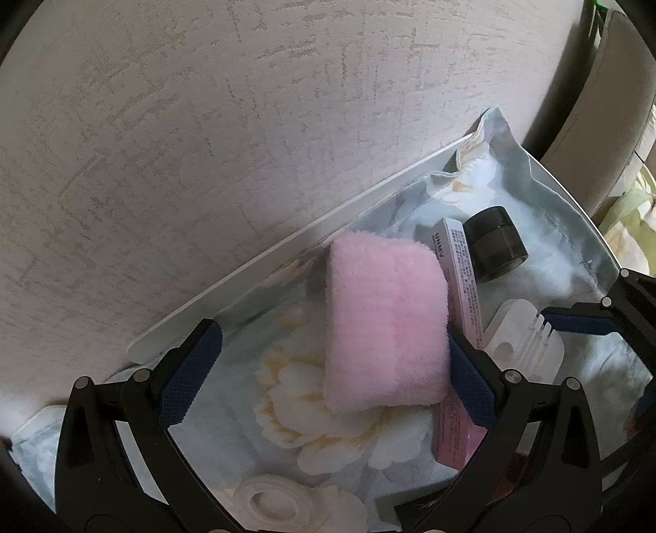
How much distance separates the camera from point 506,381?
0.205 feet

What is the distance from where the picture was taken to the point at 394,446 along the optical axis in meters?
0.10

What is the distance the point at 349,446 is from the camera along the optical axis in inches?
3.91

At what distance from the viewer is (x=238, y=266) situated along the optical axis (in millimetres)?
100

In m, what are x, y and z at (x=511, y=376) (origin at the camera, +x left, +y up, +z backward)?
(-0.064, -0.038, -0.064)

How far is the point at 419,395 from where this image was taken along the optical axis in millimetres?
90

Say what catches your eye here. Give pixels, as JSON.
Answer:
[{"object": "white earphone case", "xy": [525, 349]}, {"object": "white tray", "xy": [263, 267]}, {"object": "black jar", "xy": [494, 242]}, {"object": "pink tube box", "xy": [461, 267]}, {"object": "floral cloth", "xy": [254, 414]}, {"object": "textured pale wall", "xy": [205, 123]}]

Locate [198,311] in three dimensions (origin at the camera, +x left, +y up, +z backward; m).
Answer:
(0.060, -0.020, -0.105)

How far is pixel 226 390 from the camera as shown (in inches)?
4.36

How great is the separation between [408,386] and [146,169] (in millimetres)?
112

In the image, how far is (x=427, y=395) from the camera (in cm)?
9.0

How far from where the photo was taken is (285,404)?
108 mm
